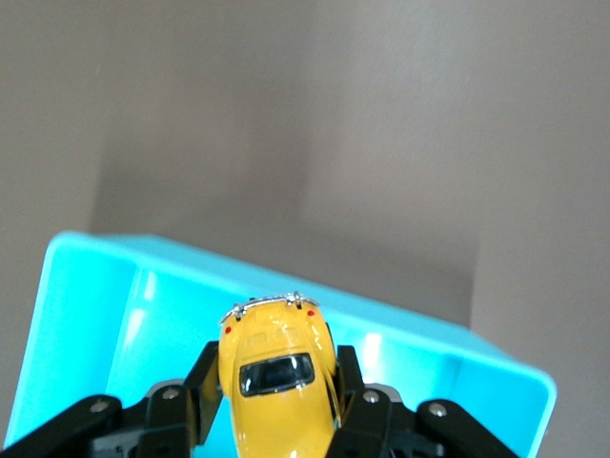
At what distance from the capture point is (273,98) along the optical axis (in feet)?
1.021

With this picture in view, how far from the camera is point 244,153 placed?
12.44 inches

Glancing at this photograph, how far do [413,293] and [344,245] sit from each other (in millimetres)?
73

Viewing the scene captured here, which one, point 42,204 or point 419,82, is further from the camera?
point 42,204

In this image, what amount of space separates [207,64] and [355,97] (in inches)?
5.08

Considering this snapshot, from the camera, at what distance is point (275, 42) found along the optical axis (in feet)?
1.008

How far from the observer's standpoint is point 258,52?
0.308m

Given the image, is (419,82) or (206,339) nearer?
(419,82)

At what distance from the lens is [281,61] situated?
308 millimetres

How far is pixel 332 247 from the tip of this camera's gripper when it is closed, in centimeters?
16.5

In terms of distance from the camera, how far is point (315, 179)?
0.315 meters

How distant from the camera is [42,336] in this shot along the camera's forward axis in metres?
0.235

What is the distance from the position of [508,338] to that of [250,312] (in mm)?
274

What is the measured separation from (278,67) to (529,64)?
0.207 meters

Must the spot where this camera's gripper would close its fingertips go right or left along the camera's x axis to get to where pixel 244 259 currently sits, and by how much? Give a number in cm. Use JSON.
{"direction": "left", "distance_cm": 4.4}

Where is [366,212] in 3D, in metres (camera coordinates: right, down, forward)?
(0.051, -0.016, 0.316)

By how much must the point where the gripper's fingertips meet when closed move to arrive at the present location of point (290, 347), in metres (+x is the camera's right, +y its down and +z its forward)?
(0.005, -0.018, -0.034)

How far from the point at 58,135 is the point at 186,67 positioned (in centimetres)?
12.9

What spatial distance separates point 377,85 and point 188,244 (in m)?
0.212

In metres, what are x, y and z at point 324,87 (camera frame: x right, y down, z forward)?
(0.014, -0.120, 0.309)

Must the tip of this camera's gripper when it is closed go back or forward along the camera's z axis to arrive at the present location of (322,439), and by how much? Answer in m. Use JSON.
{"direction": "back", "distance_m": 0.041}

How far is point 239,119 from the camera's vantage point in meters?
0.314

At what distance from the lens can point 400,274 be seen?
320 mm

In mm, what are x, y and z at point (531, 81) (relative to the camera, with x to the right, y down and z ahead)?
(185, -123, 302)

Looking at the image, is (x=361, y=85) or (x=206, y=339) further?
(x=206, y=339)
